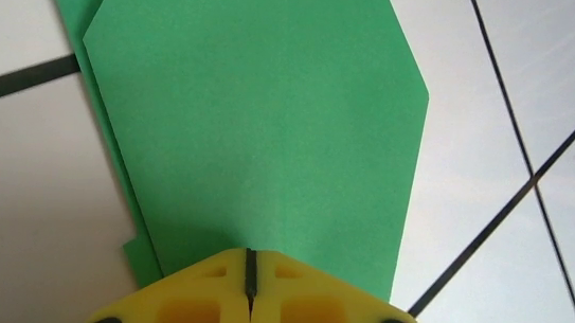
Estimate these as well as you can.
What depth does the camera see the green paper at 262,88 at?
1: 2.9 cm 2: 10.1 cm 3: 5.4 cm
2
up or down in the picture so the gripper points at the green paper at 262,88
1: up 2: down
1
